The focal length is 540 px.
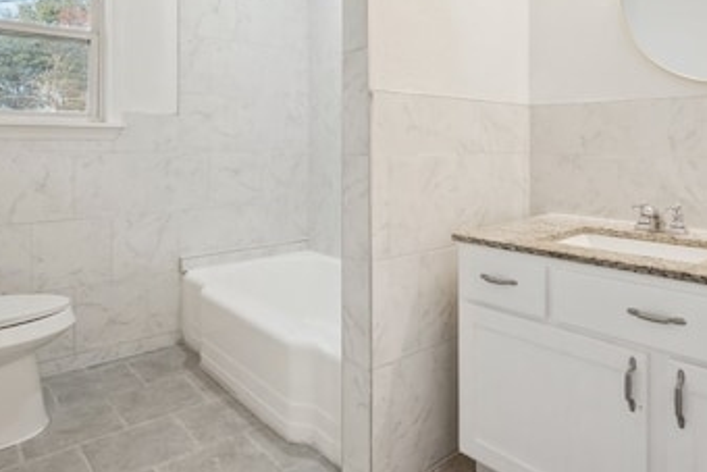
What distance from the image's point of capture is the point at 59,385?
276 centimetres

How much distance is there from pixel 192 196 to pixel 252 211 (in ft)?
1.21

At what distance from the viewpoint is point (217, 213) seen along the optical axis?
324 cm

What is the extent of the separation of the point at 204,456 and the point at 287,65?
7.37 feet

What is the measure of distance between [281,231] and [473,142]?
184 centimetres

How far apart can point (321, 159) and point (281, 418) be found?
1.70 metres

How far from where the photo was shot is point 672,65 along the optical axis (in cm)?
164

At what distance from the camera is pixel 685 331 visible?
117 centimetres

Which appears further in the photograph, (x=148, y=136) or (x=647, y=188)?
(x=148, y=136)

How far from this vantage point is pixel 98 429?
2.35m

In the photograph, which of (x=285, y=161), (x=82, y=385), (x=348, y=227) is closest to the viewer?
(x=348, y=227)

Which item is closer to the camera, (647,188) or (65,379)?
(647,188)

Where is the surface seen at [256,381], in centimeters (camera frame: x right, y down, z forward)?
(-38, 59, 238)

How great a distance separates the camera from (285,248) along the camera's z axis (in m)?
3.50

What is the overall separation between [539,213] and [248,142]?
6.17ft

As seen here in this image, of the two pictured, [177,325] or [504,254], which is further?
[177,325]

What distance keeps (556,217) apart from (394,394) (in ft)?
2.98

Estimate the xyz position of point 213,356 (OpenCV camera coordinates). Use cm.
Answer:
(-65, 56, 276)

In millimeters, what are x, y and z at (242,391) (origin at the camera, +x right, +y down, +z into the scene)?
(-462, 662, 2493)

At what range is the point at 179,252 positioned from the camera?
3147 millimetres

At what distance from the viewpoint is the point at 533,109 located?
2.09 m

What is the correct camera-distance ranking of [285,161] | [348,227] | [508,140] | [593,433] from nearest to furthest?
[593,433] < [348,227] < [508,140] < [285,161]

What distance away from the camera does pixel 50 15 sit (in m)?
2.74
